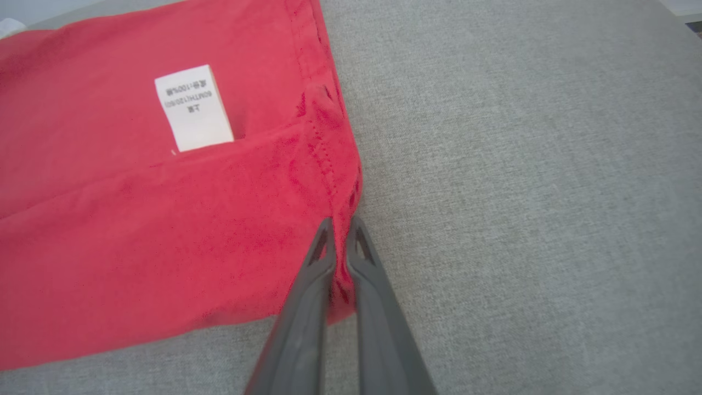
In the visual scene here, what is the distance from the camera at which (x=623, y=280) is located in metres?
0.112

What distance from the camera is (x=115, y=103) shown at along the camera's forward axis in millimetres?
160

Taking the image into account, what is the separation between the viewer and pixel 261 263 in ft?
0.395

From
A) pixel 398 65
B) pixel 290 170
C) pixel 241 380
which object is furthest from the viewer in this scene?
pixel 398 65

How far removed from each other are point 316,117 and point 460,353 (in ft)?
0.417

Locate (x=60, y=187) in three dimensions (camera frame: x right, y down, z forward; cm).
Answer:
(-16.0, -1.6, 14.2)

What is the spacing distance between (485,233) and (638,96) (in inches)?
5.13

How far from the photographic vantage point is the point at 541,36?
165mm

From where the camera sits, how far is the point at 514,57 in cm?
15.8

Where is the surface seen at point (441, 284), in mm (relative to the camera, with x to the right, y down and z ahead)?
(39, 29, 115)

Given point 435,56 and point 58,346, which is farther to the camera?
point 435,56

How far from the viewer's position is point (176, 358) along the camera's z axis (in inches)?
4.43

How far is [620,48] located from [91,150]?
32.5 cm

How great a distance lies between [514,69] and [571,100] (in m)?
0.035

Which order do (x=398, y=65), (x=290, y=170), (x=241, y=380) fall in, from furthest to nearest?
1. (x=398, y=65)
2. (x=290, y=170)
3. (x=241, y=380)

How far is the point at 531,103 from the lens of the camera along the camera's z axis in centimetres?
14.4

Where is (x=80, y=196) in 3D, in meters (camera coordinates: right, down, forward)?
(-0.143, -0.011, 0.137)

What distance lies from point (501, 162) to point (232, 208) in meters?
0.133

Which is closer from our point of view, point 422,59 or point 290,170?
point 290,170

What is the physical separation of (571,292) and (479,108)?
9.9 centimetres

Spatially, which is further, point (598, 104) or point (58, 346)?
point (598, 104)

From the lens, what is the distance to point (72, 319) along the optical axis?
118mm

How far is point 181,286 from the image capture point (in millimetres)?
120
